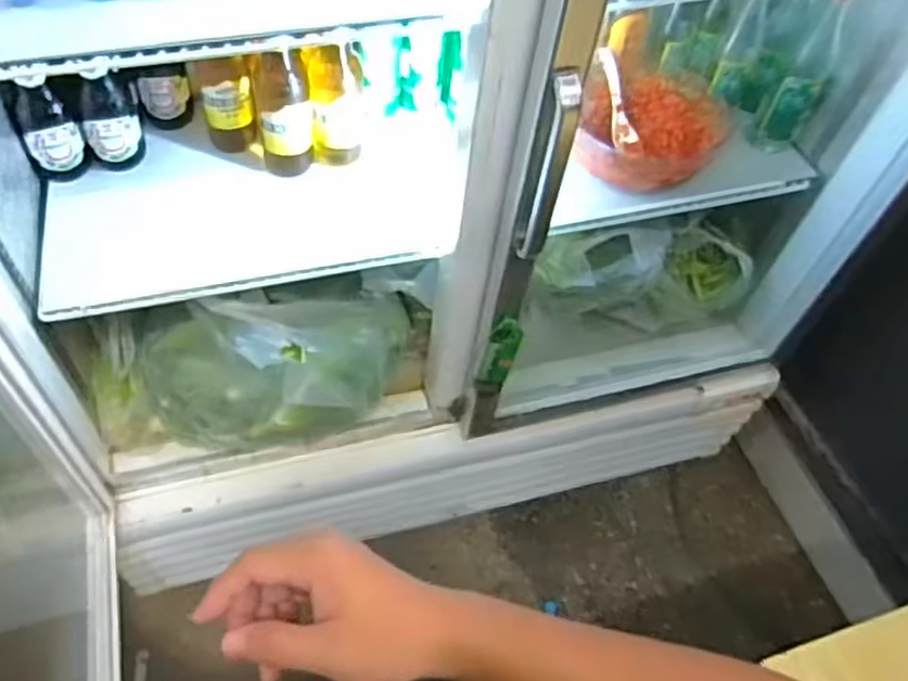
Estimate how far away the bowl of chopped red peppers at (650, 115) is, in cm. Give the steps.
Opposite edges: (577, 133), (726, 133)
Real size ≈ 20.8 cm
Apparent size = 726 - 577 = 149 px
Focal length ≈ 730 px
Depth = focal length · real size / apparent size = 730 · 20.8 / 149 = 101.9 cm
